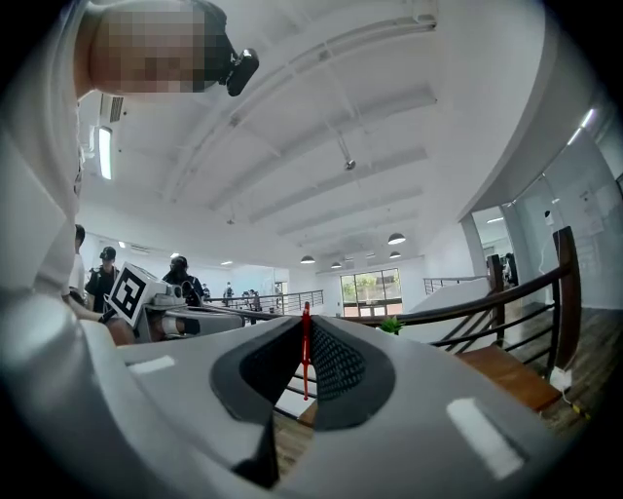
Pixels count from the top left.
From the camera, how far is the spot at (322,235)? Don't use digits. twenty-two feet
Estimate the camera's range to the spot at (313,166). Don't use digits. eleven feet
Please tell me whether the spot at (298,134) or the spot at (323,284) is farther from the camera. the spot at (323,284)
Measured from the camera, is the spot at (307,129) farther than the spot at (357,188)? no
